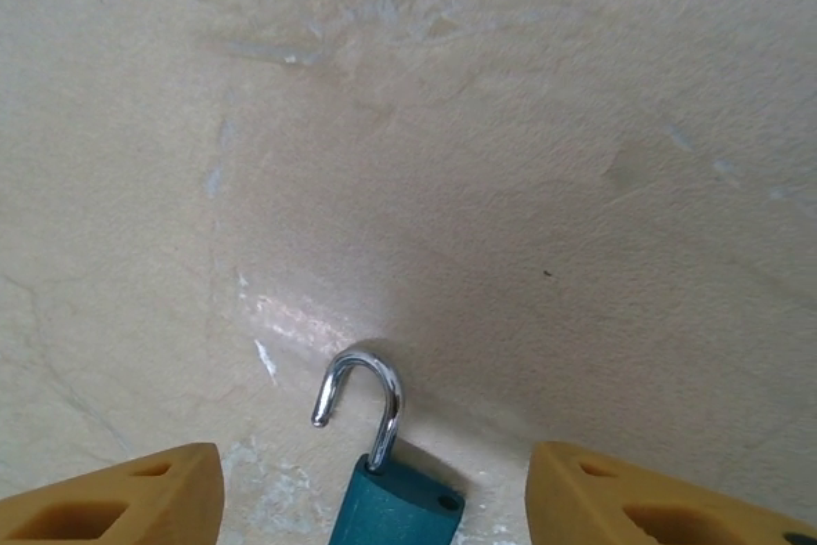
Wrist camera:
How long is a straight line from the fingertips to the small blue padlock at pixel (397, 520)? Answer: 26 millimeters
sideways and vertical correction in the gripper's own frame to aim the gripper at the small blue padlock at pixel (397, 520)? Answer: right 5 millimeters and down 24 millimeters
